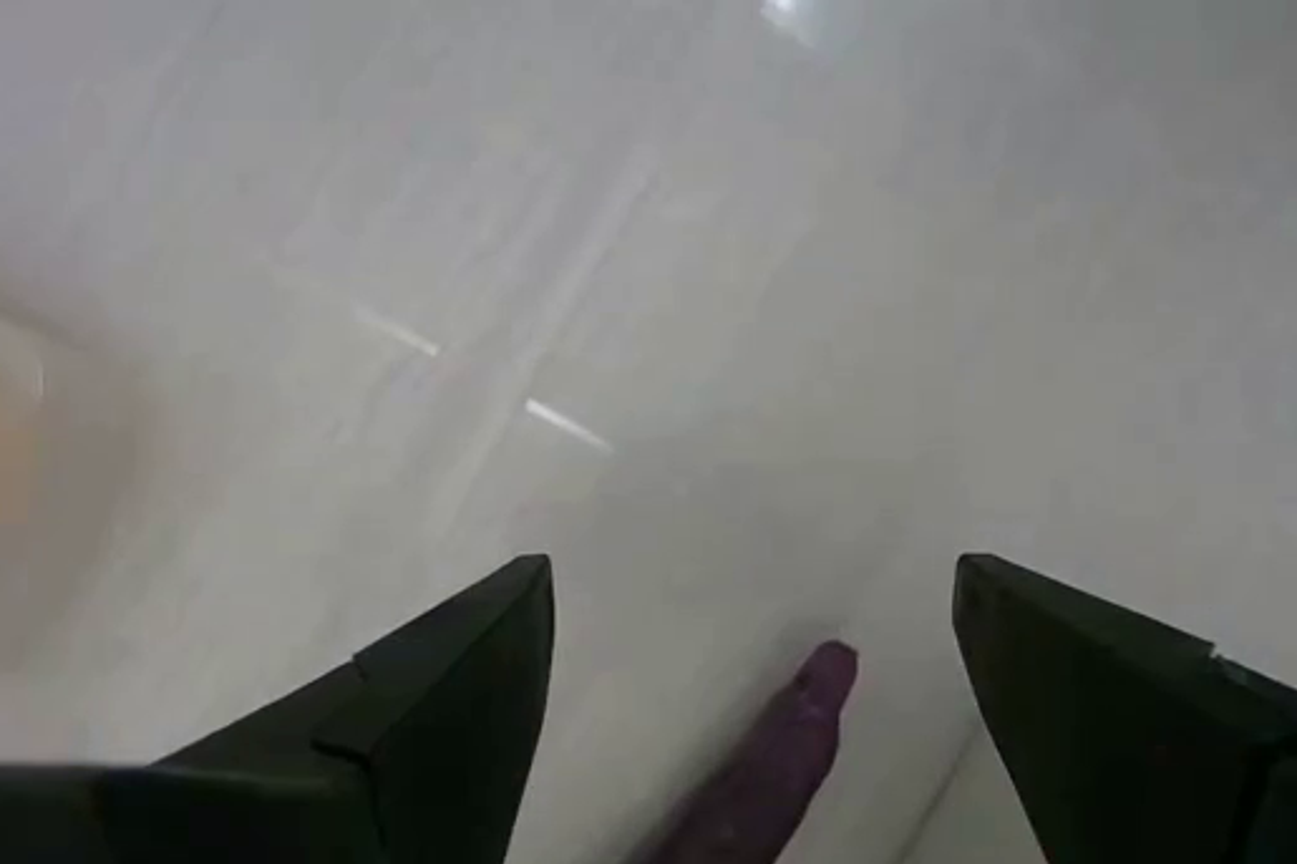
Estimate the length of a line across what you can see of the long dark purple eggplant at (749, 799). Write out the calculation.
Real size ≈ 2.9 cm
Endpoints: (714, 768), (792, 837)
Size in the image = √((792 − 714)² + (837 − 768)²) = 104 px
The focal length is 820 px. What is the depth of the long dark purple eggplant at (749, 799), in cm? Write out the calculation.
Depth = focal length × real size / size in the image = 820 × 2.9 / 104 = 22.9 cm
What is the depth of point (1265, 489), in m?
0.266
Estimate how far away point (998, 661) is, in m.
0.096
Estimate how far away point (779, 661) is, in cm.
26.0
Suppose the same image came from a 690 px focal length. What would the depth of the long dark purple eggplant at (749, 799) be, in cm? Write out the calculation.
Depth = focal length × real size / size in the image = 690 × 2.9 / 104 = 19.2 cm
